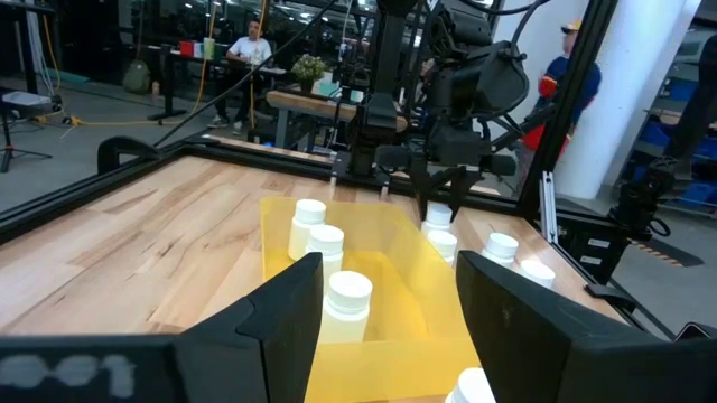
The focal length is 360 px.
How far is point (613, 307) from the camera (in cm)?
49.3
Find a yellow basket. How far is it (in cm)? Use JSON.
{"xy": [407, 363], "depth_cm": 26.4}
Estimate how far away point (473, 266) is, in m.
0.09
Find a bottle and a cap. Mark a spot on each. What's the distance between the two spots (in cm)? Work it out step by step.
Bottle: at (347, 300), depth: about 28.1 cm
Cap: at (309, 213), depth: about 42.4 cm
Gap across the image: about 8.2 cm
Depth gap = 42.4 - 28.1 = 14.3 cm
Distance = sqrt(gap across the image^2 + depth gap^2) = sqrt(8.2^2 + 14.3^2) = 16.5 cm
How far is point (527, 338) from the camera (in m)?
0.07
